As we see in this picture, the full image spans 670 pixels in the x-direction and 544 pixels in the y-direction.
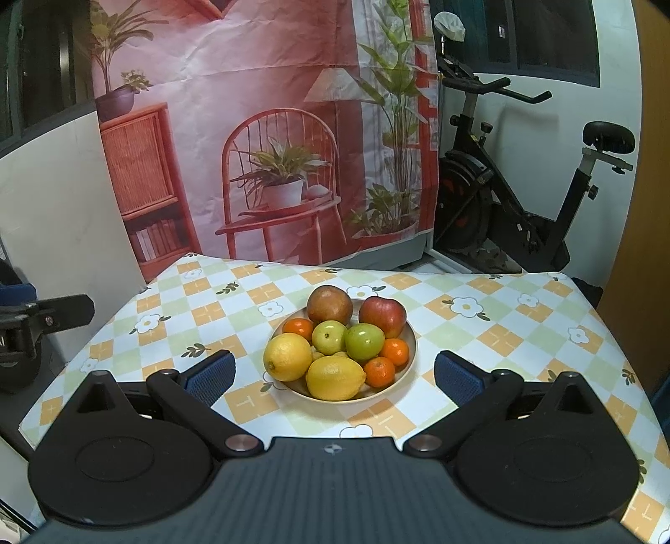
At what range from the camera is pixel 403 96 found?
41.10 inches

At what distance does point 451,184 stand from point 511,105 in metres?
0.528

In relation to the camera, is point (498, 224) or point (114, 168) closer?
point (114, 168)

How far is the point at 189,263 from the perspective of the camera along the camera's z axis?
69.7 centimetres

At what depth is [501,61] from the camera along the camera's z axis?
1193 mm

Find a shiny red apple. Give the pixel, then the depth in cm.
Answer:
(382, 315), 39.2 cm

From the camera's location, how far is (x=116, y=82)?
22.72 inches

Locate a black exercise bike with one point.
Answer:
(509,221)

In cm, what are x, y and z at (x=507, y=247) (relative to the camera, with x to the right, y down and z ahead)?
(76.3, -12.6, 121.2)

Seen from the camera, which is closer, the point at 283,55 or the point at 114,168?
the point at 114,168

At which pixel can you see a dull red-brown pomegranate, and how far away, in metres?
(329, 304), 0.422 metres

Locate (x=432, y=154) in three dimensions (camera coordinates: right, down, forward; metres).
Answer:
(0.429, -0.523, 1.227)

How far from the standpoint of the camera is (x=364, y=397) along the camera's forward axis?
13.68 inches

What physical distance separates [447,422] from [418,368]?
13.36 inches

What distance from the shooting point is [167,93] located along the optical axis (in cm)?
67.4

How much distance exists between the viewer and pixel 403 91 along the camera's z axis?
3.399 ft

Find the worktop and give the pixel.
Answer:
[503, 334]

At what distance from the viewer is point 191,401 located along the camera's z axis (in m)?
0.071

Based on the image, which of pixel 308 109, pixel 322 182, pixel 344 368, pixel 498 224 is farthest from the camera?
pixel 498 224

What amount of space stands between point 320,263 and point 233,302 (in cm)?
67.1

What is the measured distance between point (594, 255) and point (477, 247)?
0.594 metres
